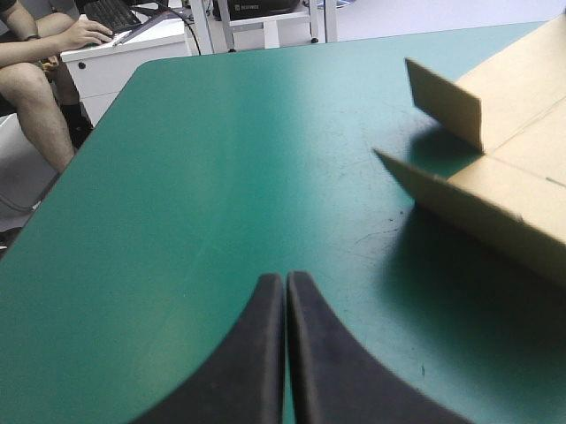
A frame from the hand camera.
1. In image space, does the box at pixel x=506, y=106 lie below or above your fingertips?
above
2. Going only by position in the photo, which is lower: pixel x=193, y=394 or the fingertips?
pixel x=193, y=394
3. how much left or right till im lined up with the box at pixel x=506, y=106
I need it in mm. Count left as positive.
-237
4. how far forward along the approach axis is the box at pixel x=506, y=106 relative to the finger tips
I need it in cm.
35.6
